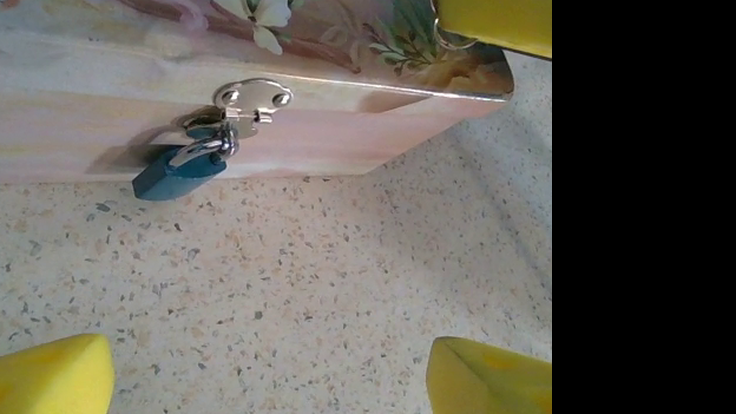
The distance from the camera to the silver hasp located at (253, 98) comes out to 12.2 centimetres.
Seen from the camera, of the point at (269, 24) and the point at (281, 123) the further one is the point at (281, 123).
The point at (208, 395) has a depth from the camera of 16.8 centimetres.
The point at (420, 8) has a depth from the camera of 16.4 centimetres.
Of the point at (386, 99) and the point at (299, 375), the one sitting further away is the point at (299, 375).
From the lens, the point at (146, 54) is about 9.9 centimetres away.
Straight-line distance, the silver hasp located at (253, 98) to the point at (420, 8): 8.4 centimetres.
